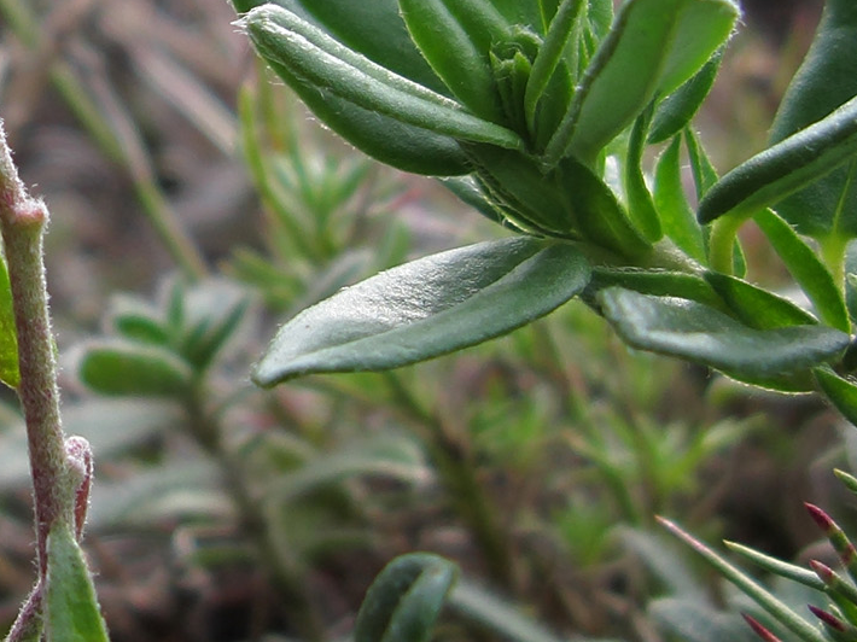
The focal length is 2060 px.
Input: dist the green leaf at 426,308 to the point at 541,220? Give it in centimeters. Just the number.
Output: 0.6
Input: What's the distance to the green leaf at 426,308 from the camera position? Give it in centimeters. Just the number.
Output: 6.5
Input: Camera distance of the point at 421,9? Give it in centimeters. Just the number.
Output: 6.8
